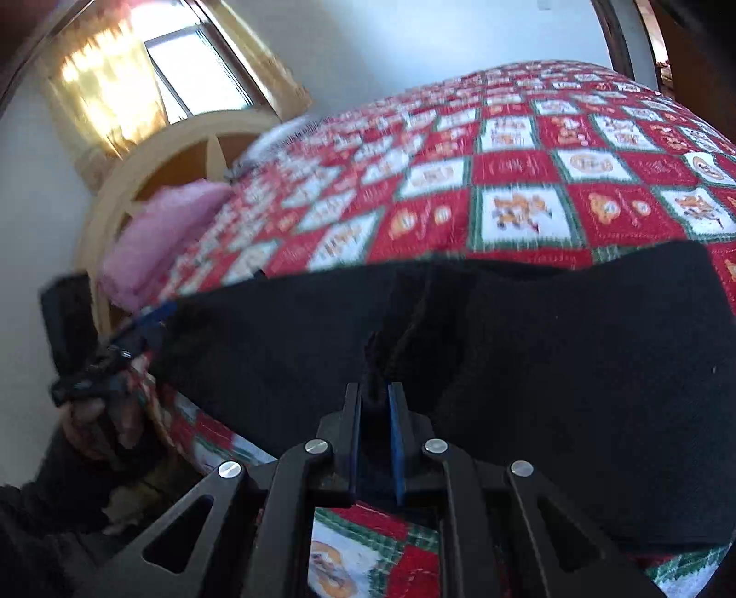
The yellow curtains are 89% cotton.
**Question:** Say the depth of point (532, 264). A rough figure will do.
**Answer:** Point (532, 264) sits about 6 inches away.

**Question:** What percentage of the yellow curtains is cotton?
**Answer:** 89%

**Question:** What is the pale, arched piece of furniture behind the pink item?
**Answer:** A headboard

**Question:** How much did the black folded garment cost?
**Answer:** The photo can't tell

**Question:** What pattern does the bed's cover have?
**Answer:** It has a patchwork of red and white squares with green borders and small cartoon-like pictures.

